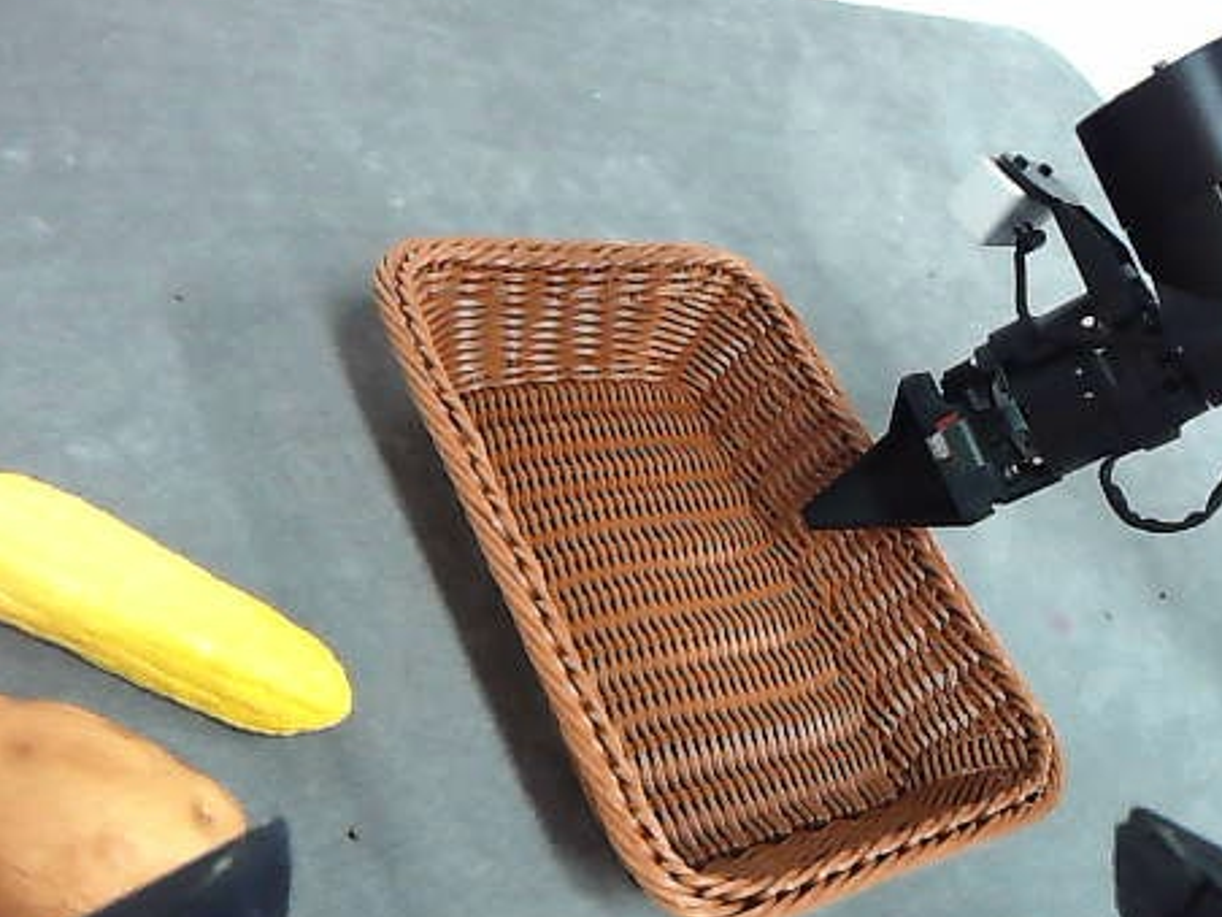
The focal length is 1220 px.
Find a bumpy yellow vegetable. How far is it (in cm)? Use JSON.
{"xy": [12, 545], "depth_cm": 36.2}
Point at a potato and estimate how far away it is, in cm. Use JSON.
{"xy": [22, 810], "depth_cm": 30.7}
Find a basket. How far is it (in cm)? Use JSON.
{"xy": [798, 720], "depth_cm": 49.6}
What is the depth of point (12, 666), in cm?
38.2
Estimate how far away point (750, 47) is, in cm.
82.6
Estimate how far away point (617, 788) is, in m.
0.377
